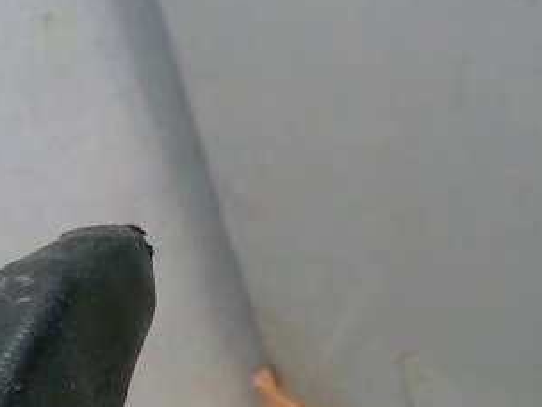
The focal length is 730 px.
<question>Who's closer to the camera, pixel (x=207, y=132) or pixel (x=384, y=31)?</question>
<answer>pixel (x=384, y=31)</answer>
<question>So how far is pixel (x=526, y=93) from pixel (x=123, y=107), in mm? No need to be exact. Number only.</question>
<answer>427</answer>
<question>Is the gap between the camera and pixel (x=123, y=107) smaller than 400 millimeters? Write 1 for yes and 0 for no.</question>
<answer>0</answer>
